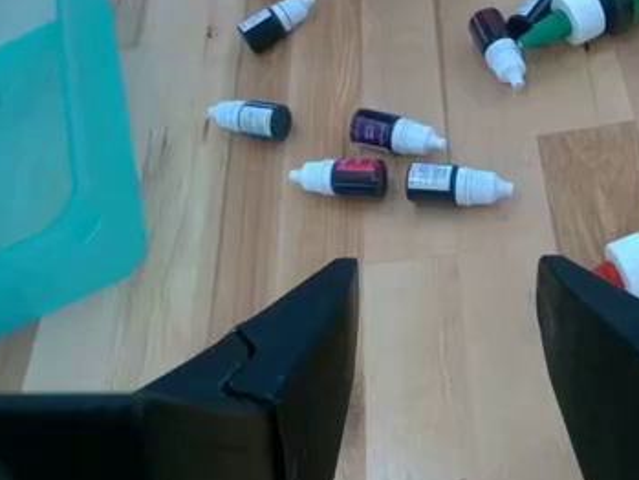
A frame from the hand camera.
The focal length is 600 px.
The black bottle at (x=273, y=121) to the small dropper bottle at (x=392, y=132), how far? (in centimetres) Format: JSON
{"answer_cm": 7}
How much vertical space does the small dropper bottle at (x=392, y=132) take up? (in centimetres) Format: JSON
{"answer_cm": 2}
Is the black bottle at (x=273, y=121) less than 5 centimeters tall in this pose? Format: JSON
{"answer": true}
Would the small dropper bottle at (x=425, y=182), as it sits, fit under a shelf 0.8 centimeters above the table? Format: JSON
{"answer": false}
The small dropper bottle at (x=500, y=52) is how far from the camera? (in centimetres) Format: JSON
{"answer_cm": 30}
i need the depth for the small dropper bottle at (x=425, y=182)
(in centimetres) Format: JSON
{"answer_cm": 27}
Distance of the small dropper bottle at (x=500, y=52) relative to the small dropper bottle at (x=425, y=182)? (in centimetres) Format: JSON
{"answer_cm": 8}
